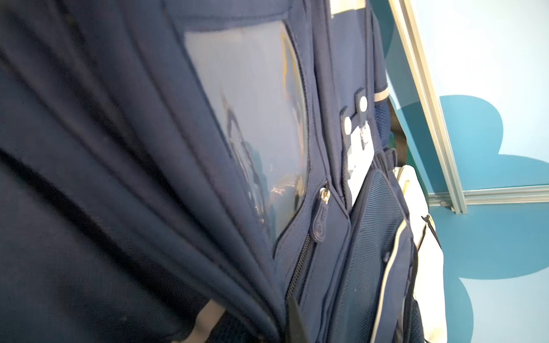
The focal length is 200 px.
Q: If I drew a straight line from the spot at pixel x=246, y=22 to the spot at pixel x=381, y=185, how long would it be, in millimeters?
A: 204mm
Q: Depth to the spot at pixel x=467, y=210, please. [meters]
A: 0.647m
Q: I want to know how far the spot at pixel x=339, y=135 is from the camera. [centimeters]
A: 16.6cm
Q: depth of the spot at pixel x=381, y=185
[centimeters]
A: 22.4cm
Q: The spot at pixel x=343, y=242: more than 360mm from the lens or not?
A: No
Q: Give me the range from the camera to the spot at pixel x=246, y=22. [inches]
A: 3.2in
